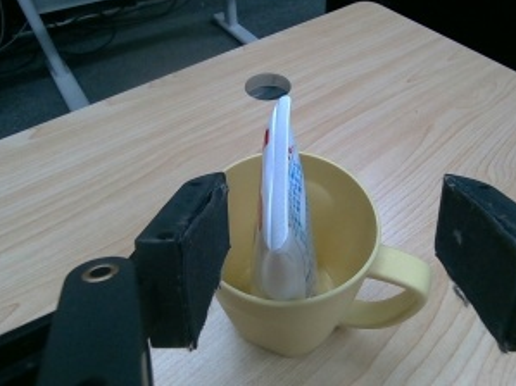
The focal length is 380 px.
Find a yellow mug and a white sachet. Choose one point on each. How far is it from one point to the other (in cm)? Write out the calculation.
Yellow mug: at (349, 233), depth ≈ 20.6 cm
White sachet: at (280, 205), depth ≈ 10.7 cm
Difference in the image plane ≈ 4.0 cm
Depth difference = 20.6 - 10.7 = 9.9 cm
Distance = √(difference in the image plane² + depth difference²) = √(4.0² + 9.9²) = 10.7 cm
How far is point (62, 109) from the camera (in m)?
1.36
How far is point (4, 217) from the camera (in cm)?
28.6
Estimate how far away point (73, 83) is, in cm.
140.5
